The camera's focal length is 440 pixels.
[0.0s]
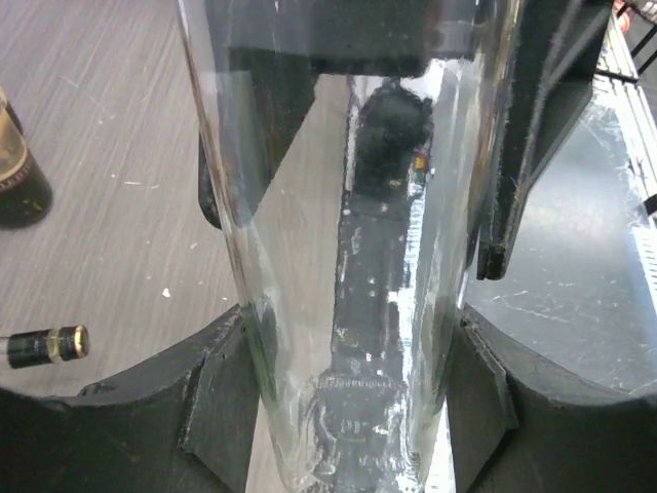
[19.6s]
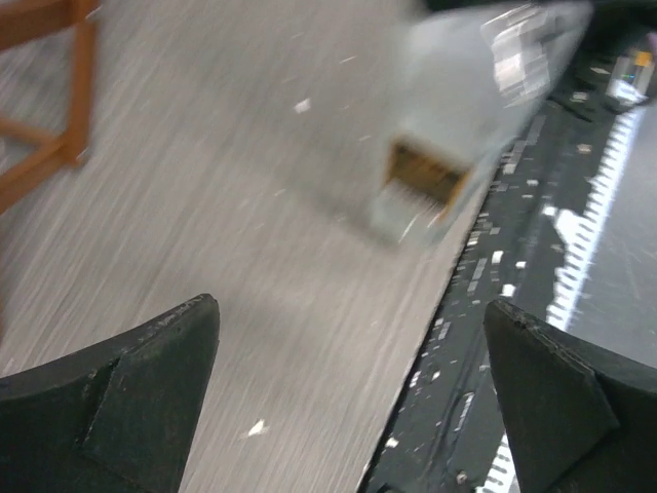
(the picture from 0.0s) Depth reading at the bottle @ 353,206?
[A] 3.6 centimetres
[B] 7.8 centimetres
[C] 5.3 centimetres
B

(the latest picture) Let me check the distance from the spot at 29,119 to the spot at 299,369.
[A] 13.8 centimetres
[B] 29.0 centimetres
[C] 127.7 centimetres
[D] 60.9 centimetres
B

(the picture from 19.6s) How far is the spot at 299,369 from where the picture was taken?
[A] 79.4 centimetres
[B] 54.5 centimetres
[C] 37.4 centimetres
C

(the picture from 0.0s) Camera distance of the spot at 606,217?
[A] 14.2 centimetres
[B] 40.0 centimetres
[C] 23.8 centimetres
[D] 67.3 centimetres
D

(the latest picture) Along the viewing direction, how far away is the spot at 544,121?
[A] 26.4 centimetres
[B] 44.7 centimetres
B

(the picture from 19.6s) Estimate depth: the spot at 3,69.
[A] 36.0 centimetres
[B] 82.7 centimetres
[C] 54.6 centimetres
A

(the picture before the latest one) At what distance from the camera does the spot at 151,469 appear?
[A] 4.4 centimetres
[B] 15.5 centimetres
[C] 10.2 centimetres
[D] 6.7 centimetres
D

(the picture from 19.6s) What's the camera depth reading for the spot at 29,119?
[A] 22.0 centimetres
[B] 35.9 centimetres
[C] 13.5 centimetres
B

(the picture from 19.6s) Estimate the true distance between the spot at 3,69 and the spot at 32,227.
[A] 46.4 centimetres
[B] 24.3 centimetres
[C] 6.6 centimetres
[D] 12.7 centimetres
D

